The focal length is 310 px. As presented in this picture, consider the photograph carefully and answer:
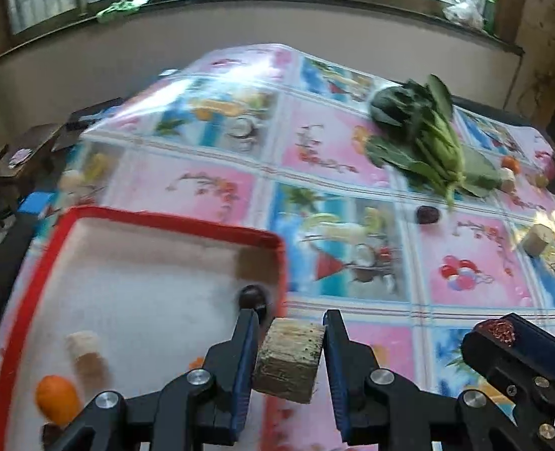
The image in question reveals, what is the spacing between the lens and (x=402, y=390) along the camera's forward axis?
0.066 m

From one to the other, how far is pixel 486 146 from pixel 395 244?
29.5 centimetres

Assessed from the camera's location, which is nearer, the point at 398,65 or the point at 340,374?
the point at 340,374

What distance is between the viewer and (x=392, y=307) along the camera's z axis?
8.78 inches

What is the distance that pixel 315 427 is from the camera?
0.544 feet

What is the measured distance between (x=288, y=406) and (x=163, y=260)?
0.478 ft

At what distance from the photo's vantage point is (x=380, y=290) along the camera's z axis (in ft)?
0.767

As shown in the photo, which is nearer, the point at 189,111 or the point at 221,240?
the point at 221,240

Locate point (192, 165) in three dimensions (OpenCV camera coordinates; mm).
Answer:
(-84, -60, 296)

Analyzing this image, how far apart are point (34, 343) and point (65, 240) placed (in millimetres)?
93

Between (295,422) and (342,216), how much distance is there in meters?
0.186

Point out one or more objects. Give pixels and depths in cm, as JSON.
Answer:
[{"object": "greens", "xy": [424, 133], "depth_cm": 34.8}, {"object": "date", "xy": [427, 214], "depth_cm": 27.4}, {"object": "cut stub", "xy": [537, 240], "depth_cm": 24.5}, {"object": "tray", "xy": [173, 225], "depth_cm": 23.7}]

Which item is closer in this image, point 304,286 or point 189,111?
point 304,286

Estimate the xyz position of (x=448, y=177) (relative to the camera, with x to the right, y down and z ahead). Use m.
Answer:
(0.202, -0.058, 0.325)

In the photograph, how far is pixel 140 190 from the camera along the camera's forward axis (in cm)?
27.6

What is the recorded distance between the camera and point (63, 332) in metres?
0.187

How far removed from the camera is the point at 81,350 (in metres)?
0.161

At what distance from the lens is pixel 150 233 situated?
0.245m
